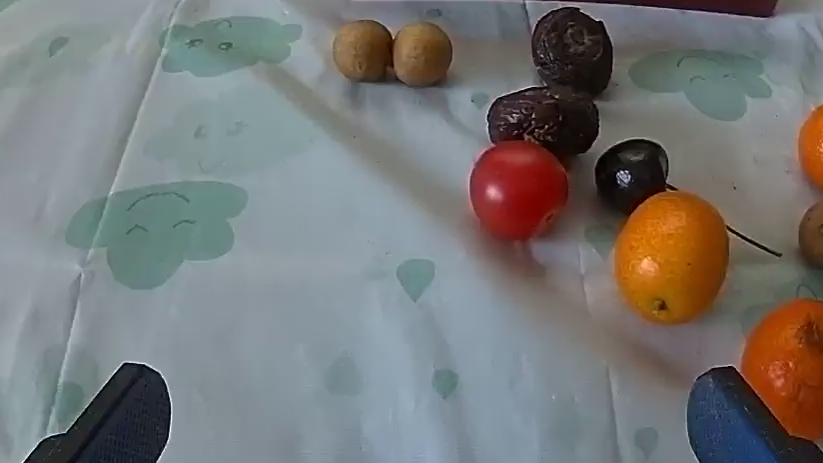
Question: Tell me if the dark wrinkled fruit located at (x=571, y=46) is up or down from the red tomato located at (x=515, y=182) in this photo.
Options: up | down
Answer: up

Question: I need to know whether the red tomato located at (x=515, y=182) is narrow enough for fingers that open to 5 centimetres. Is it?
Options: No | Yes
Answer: Yes

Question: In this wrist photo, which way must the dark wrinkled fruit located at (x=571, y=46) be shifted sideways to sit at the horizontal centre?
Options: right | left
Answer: left

